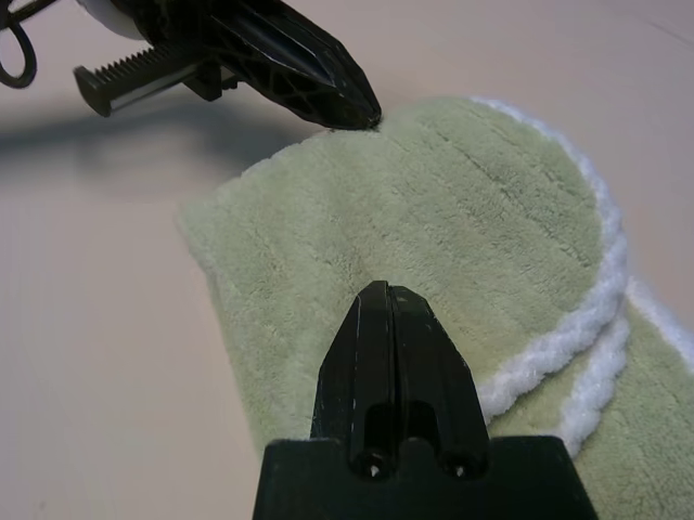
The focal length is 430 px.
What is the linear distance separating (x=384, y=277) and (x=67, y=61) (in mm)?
278

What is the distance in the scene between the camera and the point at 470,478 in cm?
6.4

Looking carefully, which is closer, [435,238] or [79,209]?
[435,238]

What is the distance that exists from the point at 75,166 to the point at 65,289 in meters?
0.08

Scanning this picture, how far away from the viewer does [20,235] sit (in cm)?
18.1

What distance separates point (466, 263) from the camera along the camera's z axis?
0.398ft

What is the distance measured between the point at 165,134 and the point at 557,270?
0.669 ft

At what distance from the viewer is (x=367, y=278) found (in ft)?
0.41

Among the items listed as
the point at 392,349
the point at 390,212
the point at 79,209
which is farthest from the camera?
the point at 79,209

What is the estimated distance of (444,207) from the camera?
127 mm

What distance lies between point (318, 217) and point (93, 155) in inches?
5.83

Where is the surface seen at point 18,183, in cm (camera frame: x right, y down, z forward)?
(-15.3, -3.7, 20.1)

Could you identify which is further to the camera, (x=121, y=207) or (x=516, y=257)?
(x=121, y=207)

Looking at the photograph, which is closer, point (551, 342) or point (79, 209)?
point (551, 342)

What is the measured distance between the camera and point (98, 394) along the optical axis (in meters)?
0.14

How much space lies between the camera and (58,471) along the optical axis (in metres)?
0.12

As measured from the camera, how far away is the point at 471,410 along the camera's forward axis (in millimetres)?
77

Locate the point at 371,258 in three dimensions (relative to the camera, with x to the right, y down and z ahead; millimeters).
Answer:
(9, -1, 127)

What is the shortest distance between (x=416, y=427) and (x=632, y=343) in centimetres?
8.2

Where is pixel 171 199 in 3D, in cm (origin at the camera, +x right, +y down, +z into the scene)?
(-7.9, -2.8, 19.9)

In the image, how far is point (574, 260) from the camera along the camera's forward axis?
4.70 inches

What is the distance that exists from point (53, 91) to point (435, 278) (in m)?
0.26

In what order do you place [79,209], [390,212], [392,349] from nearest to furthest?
[392,349] < [390,212] < [79,209]
